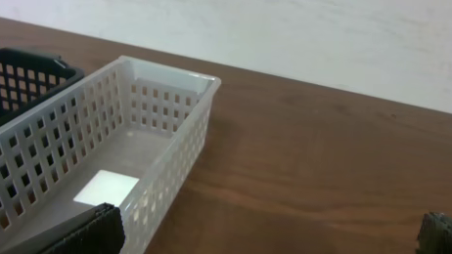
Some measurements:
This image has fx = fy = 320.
[request] How far should you strafe to line up with the black basket at x=11, y=78?
A: left 27.7 cm B: right 27.7 cm
[reply] A
[request] 40 cm forward along the gripper axis — would that still leave it short of the black basket at x=11, y=78?
A: No B: Yes
[reply] A
